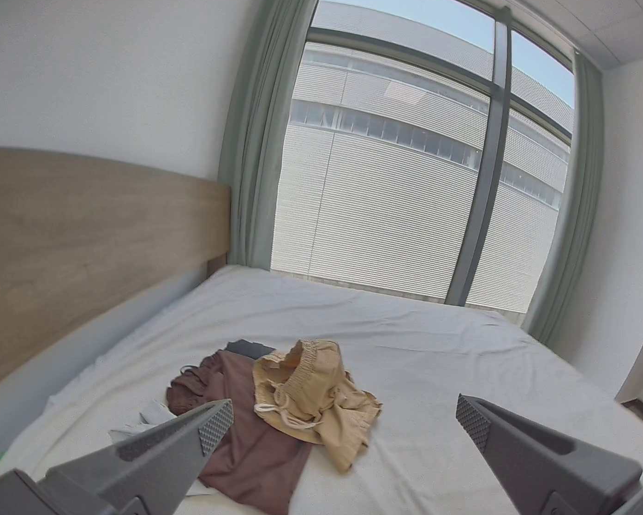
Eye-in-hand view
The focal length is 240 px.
The spot at (342, 238) — depth?
Answer: 157 cm.
Are the camera and the spot at (159, 401) separated by more than 20 cm? (Y/N)
Answer: Y.
How far back from the spot at (245, 418) is the spot at (360, 162) along the optical axis?
Answer: 114 cm.
Now find how far the spot at (245, 418) is from the spot at (342, 238).
Answer: 131 cm.
I'd like to know how much farther the spot at (348, 69) is than the spot at (383, 430) from where the camera is.
Answer: 95 cm.
